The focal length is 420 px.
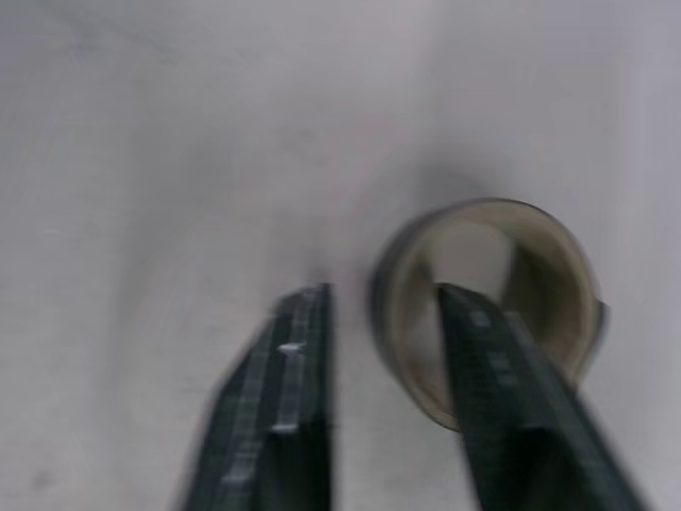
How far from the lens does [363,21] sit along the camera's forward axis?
10.6 centimetres

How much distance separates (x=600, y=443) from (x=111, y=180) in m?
0.108

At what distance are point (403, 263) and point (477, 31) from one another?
0.226 ft

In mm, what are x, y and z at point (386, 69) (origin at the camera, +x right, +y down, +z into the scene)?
(14, -49, 108)

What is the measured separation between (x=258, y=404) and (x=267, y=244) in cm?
4.9

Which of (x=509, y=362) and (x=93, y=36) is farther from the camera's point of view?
(x=93, y=36)

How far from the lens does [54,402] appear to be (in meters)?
0.097

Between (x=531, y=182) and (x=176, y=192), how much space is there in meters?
0.095

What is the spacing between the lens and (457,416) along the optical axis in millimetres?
85

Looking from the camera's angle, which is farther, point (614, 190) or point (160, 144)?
point (614, 190)

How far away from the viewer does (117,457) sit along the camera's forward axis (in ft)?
0.322

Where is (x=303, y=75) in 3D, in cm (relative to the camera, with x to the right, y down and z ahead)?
(-0.7, -4.6, 10.4)

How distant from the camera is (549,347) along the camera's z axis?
0.103m

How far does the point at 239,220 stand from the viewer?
102 millimetres

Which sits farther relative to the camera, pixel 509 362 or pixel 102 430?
pixel 102 430

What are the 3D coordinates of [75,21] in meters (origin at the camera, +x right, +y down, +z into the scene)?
(-0.059, -0.054, 0.094)

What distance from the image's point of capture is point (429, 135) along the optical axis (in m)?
0.110

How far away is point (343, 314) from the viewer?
0.107m

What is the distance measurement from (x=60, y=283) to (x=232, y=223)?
0.137ft

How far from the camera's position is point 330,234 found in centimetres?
10.7

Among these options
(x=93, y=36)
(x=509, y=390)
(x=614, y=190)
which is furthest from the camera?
(x=614, y=190)

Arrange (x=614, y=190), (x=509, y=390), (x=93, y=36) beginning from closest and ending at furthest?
(x=509, y=390)
(x=93, y=36)
(x=614, y=190)
